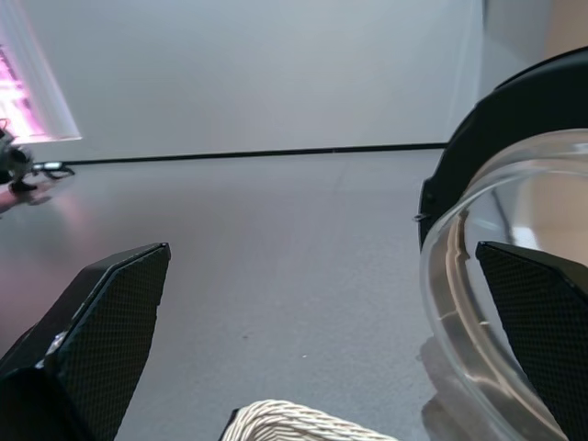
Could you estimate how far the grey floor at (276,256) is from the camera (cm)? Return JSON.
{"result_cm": 117}
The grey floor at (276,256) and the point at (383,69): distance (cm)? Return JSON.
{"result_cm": 97}
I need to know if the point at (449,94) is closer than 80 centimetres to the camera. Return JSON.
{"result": false}
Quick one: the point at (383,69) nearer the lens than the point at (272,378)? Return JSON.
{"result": false}
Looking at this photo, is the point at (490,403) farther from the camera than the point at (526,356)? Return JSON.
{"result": true}
